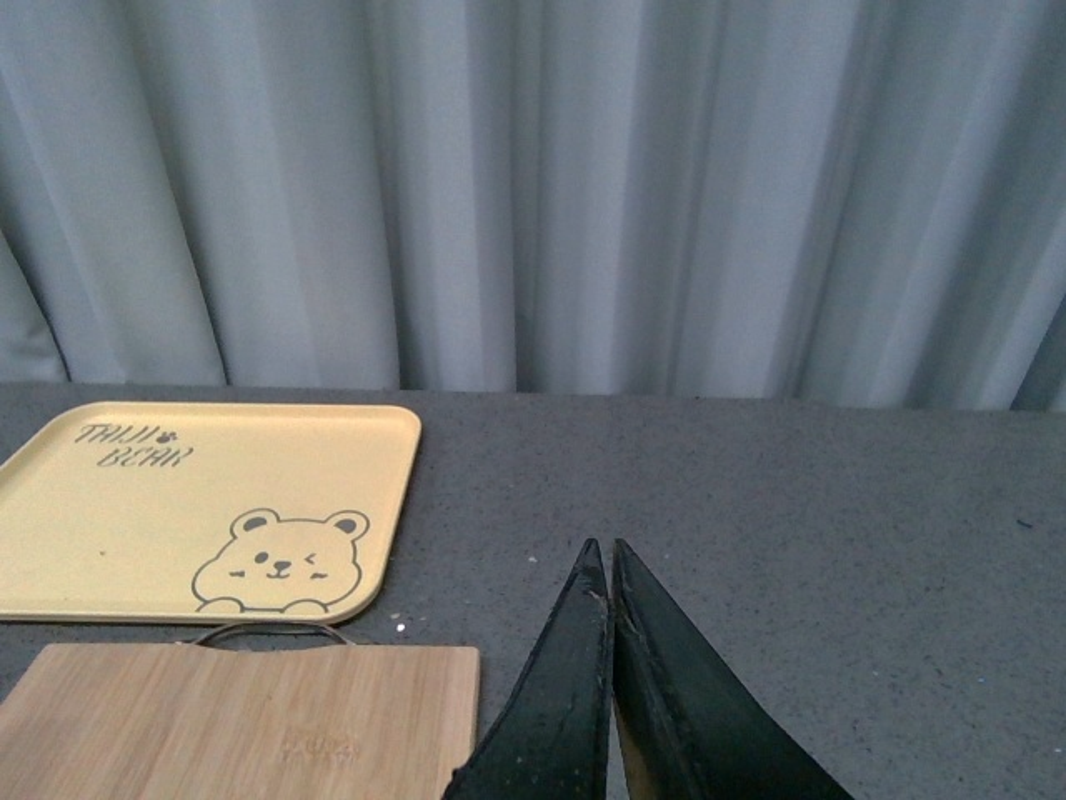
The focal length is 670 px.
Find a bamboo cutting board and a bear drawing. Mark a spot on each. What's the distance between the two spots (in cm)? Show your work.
Bamboo cutting board: at (105, 720), depth ≈ 32.3 cm
Bear drawing: at (278, 565), depth ≈ 42.7 cm
Gap across the image ≈ 6.9 cm
Depth gap = 42.7 − 32.3 = 10.4 cm
Straight-line distance = √(gap across the image² + depth gap²) = √(6.9² + 10.4²) = 12.5 cm
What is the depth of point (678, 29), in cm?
48.2
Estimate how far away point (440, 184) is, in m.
0.52
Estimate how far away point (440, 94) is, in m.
0.48
